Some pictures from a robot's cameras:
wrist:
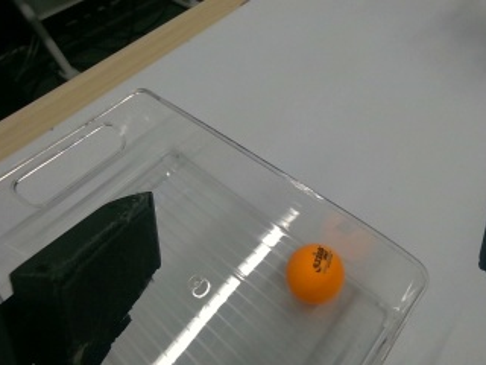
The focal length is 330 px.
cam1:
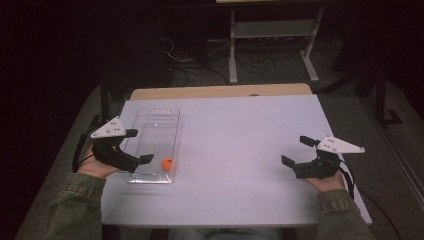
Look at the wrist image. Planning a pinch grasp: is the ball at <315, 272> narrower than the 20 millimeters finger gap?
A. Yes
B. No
B
